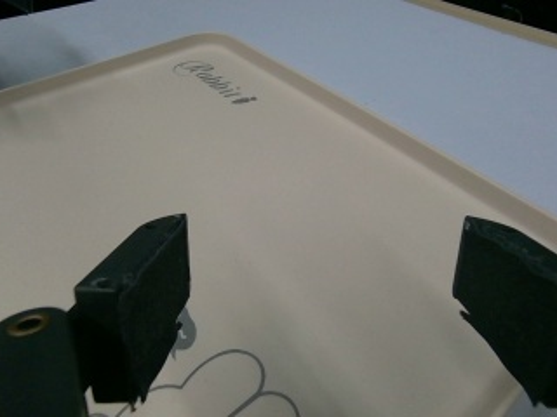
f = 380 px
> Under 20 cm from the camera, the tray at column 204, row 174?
No.
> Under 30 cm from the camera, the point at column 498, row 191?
Yes.
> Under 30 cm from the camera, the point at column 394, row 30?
No.
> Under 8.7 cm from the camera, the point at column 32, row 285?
No.
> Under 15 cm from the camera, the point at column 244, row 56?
No.
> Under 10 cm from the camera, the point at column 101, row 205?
No.
